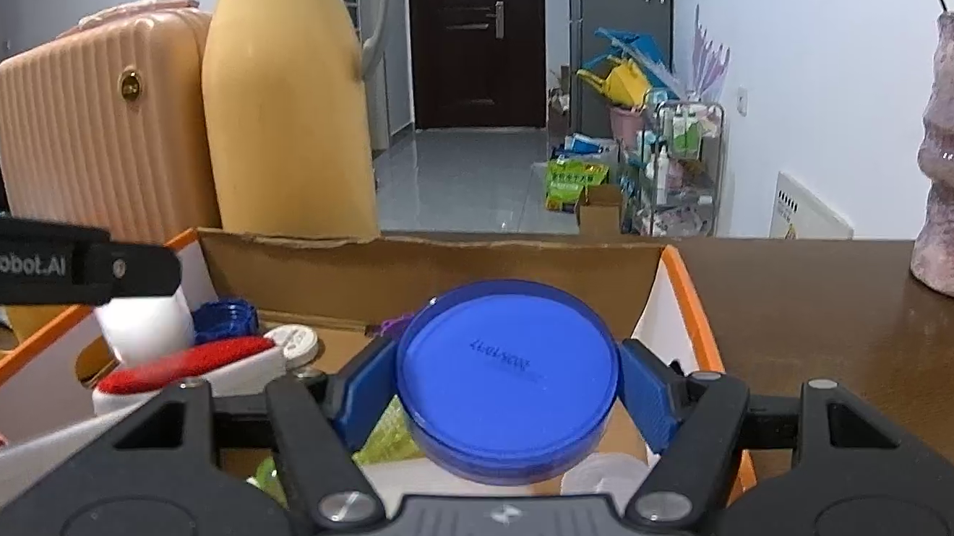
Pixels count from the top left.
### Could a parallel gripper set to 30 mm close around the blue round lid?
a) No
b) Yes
a

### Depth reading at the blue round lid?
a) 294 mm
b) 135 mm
b

